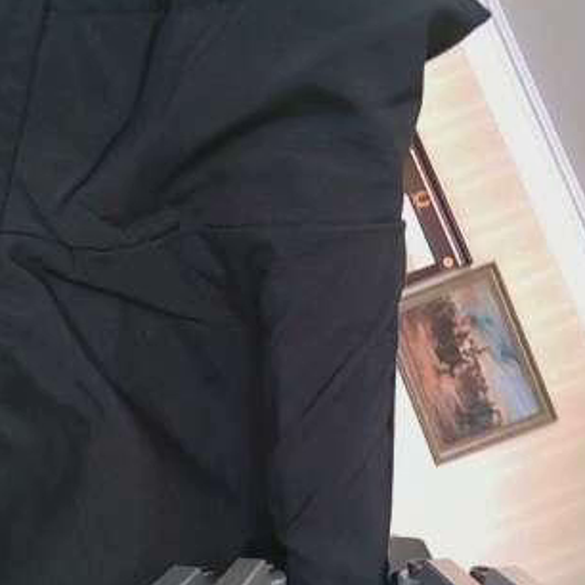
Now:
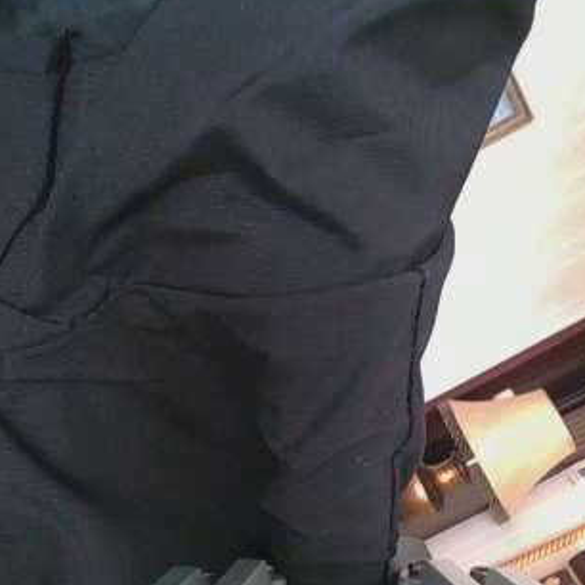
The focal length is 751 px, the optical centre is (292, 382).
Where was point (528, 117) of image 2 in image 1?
[552, 417]
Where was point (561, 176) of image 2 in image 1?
[580, 477]
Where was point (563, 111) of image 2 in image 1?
out of view
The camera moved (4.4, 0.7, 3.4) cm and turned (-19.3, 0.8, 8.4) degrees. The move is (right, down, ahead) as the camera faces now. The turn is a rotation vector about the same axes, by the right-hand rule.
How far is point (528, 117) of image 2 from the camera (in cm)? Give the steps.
Match in image 1: (552, 417)
Lens distortion: small
Corrected for the turn = (552, 417) rotated by (19.3, -0.8, -8.4) degrees = (536, 119)
Disparity in x = 536 - 528 = 8 px, too small to triangulate
Depth by eye: about 337.3 cm
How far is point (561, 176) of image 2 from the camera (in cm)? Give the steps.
Match in image 1: (580, 477)
Lens distortion: small
Corrected for the turn = (580, 477) rotated by (19.3, -0.8, -8.4) degrees = (567, 178)
Disparity in x = 567 - 561 = 6 px, too small to triangulate
Depth by eye: about 346.3 cm
